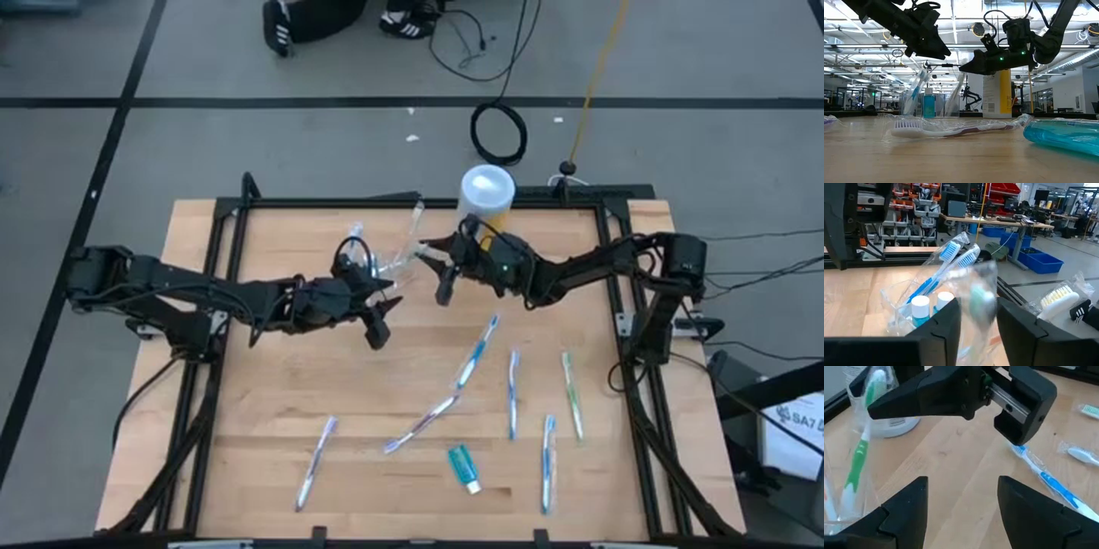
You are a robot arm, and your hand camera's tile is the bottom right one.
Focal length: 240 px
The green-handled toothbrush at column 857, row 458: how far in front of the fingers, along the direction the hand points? about 10.1 cm
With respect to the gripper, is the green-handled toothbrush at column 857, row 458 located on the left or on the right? left
